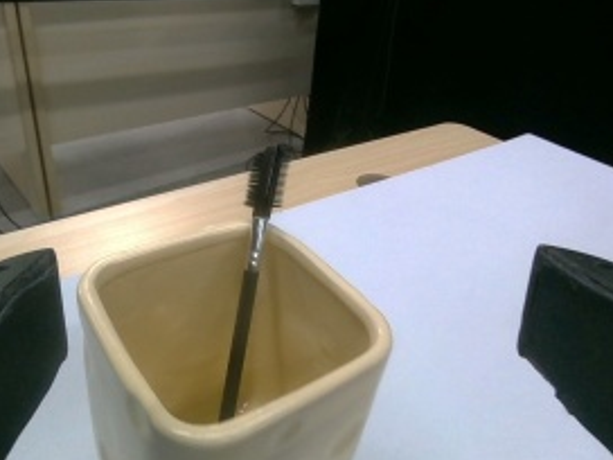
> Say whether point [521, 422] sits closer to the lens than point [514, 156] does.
Yes.
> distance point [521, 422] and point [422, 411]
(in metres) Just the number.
0.05
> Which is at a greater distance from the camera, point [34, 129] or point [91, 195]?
point [91, 195]
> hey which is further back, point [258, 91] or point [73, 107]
point [258, 91]
